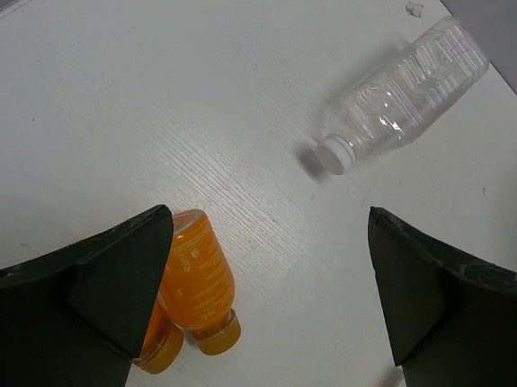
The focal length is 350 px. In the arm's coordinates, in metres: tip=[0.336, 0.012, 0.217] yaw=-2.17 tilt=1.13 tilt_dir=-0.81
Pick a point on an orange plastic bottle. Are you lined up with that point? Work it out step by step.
Orange plastic bottle: at (196, 293)
Where the gripper would land if lowered vertically: (203, 228)
Gap right in the picture ≈ -0.003 m
Gap up in the picture ≈ -0.049 m
Picture right, in the arm's axes = (cos(yaw), sin(yaw)) = (cos(-2.17), sin(-2.17)) = (-0.564, -0.826)
Picture up, in the arm's axes = (-sin(yaw), cos(yaw)) = (0.826, -0.564)
Move = gap right · picture right + gap up · picture up = -0.003 · (-0.564, -0.826) + (-0.049) · (0.826, -0.564) = (-0.039, 0.030) m
New position = tip + move = (0.336, 0.012) + (-0.039, 0.030) = (0.297, 0.042) m
Distance to move = √((-0.039)² + 0.030²) = 0.049 m
Lined up (within 0.02 m)? 0.049 ≥ 0.02, so no
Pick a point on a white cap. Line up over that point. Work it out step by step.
White cap: at (334, 153)
Where the gripper would land if lowered vertically: (203, 228)
Gap right in the picture ≈ 0.123 m
Gap up in the picture ≈ 0.074 m
Picture right, in the arm's axes = (cos(yaw), sin(yaw)) = (cos(-2.17), sin(-2.17)) = (-0.564, -0.826)
Picture up, in the arm's axes = (-sin(yaw), cos(yaw)) = (0.826, -0.564)
Move = gap right · picture right + gap up · picture up = 0.123 · (-0.564, -0.826) + 0.074 · (0.826, -0.564) = (-0.008, -0.143) m
New position = tip + move = (0.336, 0.012) + (-0.008, -0.143) = (0.328, -0.131) m
Distance to move = √((-0.008)² + (-0.143)²) = 0.143 m
Already lined up (within 0.02 m)? 0.143 ≥ 0.02, so no
